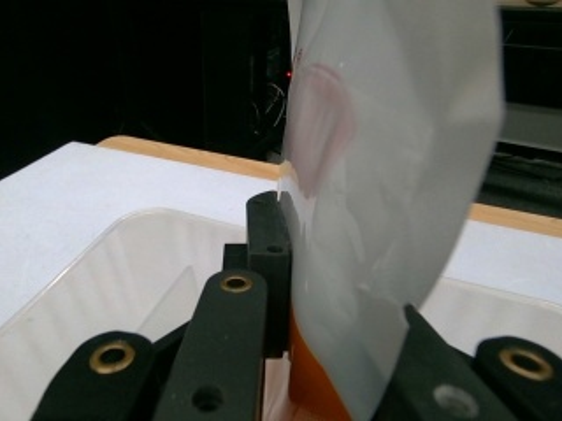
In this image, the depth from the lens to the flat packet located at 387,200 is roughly 5.9 centimeters.
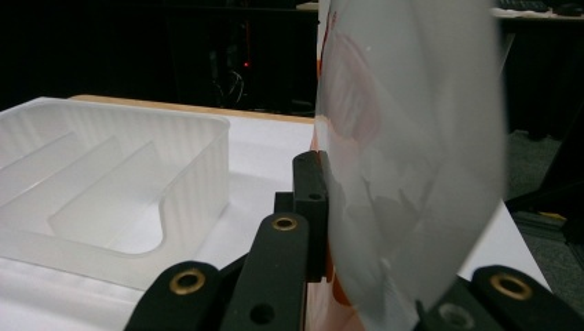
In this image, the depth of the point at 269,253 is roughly 6.4 centimeters.
